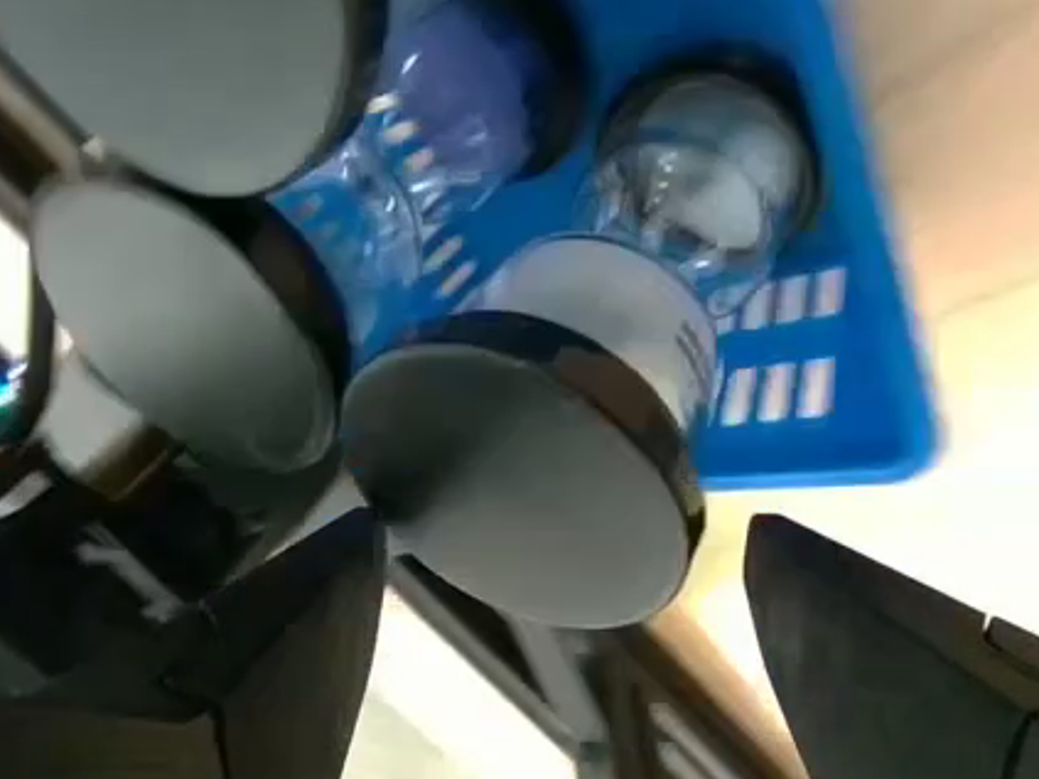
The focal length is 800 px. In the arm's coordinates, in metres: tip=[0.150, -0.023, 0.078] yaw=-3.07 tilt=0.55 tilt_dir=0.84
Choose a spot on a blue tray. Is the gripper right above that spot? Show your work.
Blue tray: at (821, 421)
Where the gripper would land: (562, 545)
Gap right in the picture ≈ 0.029 m
Gap up in the picture ≈ -0.001 m
Picture right, in the arm's axes = (cos(yaw), sin(yaw)) = (cos(-3.07), sin(-3.07)) = (-0.997, -0.072)
Picture up, in the arm's axes = (-sin(yaw), cos(yaw)) = (0.072, -0.997)
Move = gap right × picture right + gap up × picture up = 0.029 × (-0.997, -0.072) + (-0.001) × (0.072, -0.997) = (-0.029, -0.001) m
New position = tip + move = (0.150, -0.023) + (-0.029, -0.001) = (0.121, -0.024) m
Distance to move = √((-0.029)² + (-0.001)²) = 0.029 m
Lined up (within 0.02 m)? 0.029 ≥ 0.02, so no
